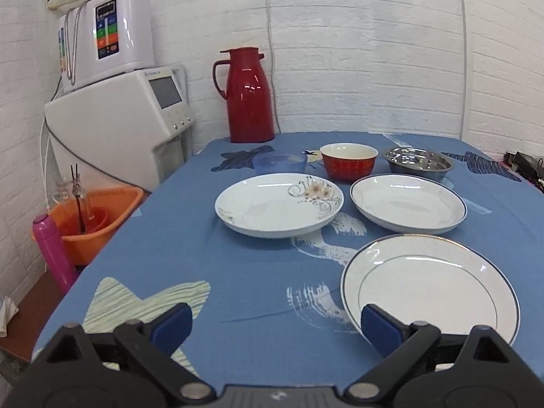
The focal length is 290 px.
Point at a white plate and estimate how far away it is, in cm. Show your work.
Pixel: (269, 206)
Opposite edges: (215, 205), (341, 205)
Apparent size = 341 - 215 = 126 px
Physical size ~ 17.6 cm
Depth = focal length * physical size / apparent size = 290 * 17.6 / 126 = 40.5 cm
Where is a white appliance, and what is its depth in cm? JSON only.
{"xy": [123, 122], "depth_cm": 66.4}
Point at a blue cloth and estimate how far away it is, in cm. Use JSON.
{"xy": [249, 336], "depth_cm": 23.9}
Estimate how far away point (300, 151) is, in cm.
70.5
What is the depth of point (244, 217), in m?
0.41
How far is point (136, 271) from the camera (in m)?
0.32
